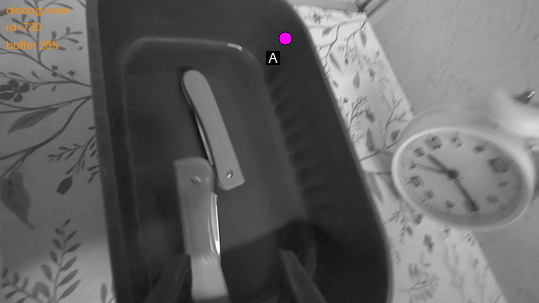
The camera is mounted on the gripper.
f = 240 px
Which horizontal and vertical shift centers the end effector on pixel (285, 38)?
Right 3.9 cm, up 5.8 cm.
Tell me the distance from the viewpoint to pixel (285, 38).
21.2 cm.
